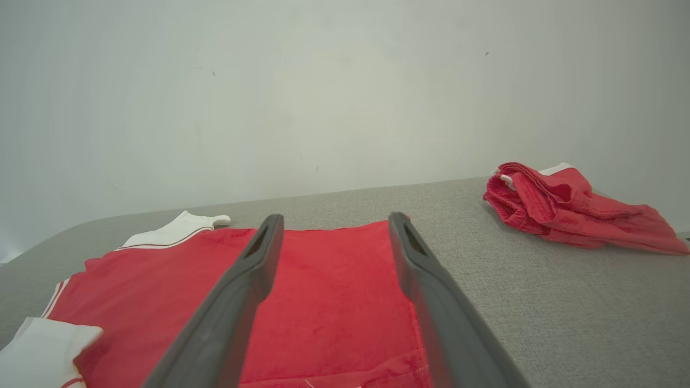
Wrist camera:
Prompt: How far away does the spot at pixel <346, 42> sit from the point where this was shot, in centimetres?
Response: Approximately 53.2 cm.

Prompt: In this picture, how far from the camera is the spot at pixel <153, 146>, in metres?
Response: Approximately 0.661 m.

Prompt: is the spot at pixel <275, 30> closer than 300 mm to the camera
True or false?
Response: False.

